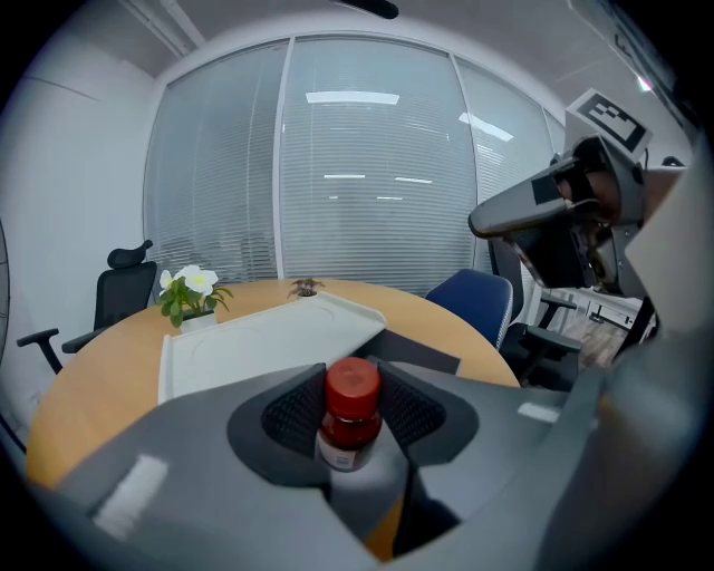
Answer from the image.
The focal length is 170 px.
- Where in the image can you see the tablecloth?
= not found
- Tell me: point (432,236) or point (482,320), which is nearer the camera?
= point (482,320)
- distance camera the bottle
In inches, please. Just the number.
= 3.1
